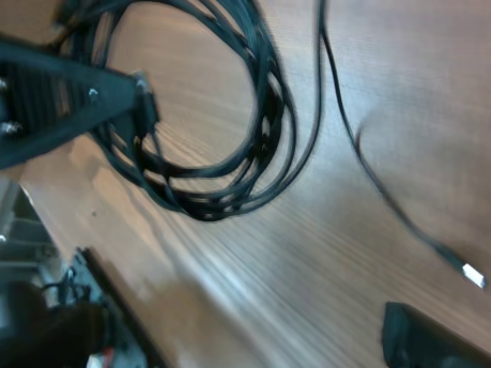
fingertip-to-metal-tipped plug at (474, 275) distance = 19.8 centimetres
